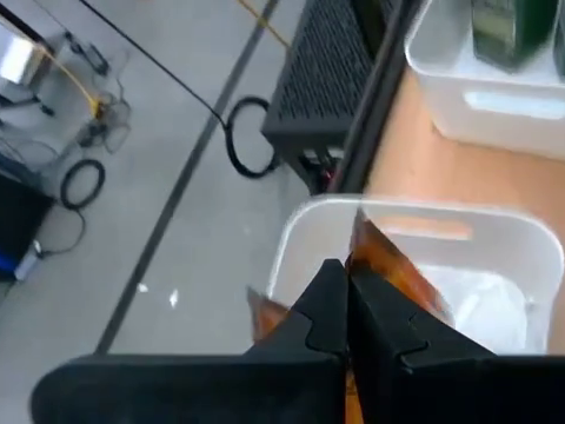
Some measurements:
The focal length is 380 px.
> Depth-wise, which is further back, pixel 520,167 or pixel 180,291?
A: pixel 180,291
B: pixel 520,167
A: pixel 180,291
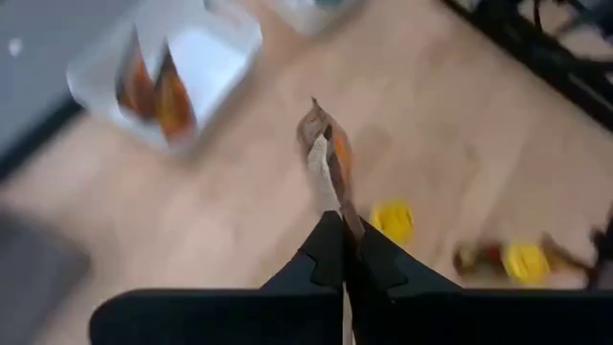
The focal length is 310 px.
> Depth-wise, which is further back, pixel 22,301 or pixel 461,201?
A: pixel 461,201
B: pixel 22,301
A: pixel 461,201
